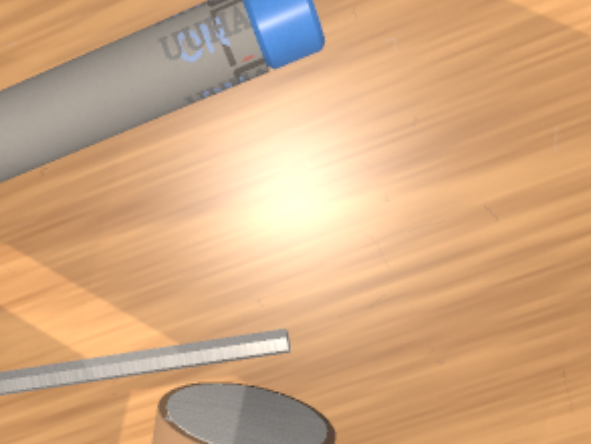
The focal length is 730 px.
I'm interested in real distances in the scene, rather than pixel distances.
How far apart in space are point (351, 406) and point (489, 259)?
4.0 cm

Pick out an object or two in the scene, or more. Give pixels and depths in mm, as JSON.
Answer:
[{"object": "marker", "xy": [87, 99], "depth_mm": 125}]

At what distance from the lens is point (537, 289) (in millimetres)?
144

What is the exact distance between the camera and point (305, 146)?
141 millimetres

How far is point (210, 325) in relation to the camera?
0.476 feet

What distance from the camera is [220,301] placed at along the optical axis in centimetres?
14.5

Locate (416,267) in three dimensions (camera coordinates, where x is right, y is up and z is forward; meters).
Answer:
(0.023, -0.009, 0.143)

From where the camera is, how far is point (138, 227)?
0.14 m

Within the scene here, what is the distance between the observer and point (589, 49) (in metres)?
0.14

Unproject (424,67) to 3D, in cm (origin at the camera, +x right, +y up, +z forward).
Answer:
(2.3, 2.8, 13.9)

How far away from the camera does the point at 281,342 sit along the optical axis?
0.462 ft

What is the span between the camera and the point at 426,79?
139 mm
